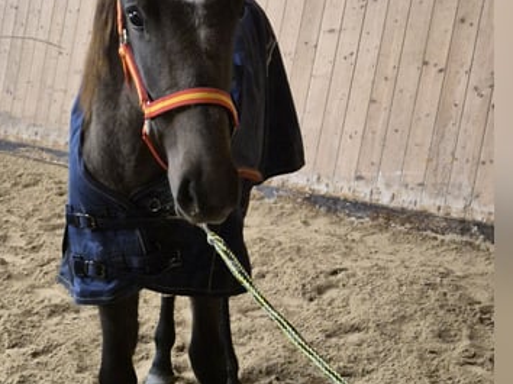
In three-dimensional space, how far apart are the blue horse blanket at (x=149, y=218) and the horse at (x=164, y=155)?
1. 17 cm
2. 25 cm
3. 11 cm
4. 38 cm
1
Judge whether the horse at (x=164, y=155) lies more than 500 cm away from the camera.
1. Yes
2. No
2
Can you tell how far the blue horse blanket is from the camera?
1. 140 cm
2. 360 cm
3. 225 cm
3
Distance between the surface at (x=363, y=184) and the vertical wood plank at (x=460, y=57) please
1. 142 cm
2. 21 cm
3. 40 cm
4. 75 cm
4
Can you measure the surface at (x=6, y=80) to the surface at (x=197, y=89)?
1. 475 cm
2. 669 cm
1
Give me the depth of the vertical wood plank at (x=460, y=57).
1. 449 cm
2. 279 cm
1
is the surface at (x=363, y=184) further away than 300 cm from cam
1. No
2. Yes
2
